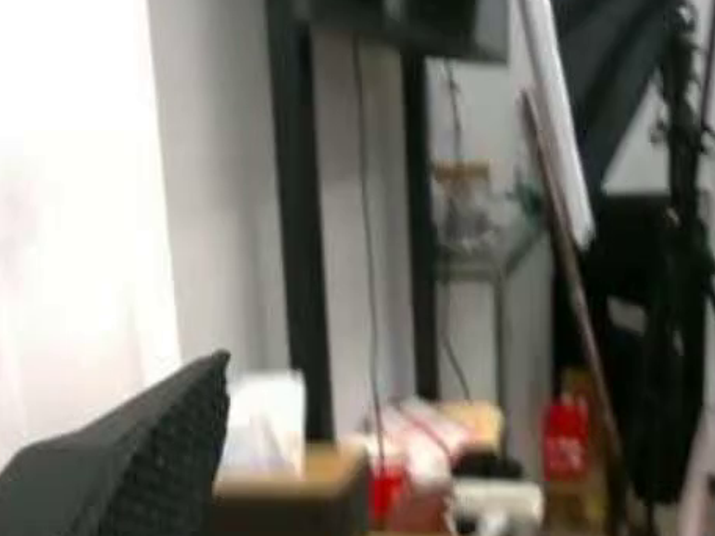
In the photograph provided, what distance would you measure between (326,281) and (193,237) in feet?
0.68

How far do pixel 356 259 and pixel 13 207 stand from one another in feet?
1.47

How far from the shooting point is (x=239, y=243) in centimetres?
97.9

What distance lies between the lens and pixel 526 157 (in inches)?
105.44

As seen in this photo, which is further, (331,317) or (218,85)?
(331,317)

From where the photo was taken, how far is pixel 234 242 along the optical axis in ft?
3.18

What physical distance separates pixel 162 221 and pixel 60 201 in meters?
0.12

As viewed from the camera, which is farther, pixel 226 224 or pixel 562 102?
pixel 562 102

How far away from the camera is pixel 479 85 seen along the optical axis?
269.2cm

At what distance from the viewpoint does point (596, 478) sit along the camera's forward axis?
257.5 centimetres

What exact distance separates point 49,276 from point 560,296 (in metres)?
2.16

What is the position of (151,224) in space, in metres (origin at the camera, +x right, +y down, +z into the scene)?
(-0.213, -0.032, 0.854)

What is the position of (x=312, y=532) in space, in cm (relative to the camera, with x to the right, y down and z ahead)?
(-4.0, 18.7, 71.9)

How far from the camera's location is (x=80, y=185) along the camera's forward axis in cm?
87.7

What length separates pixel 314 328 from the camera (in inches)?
37.79

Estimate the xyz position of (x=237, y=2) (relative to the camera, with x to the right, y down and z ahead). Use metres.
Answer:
(-0.139, -0.239, 0.973)

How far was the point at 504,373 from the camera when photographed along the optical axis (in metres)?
1.89

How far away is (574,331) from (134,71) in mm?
2171

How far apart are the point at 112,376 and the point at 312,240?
0.25m

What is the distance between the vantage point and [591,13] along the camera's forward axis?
47.06 inches
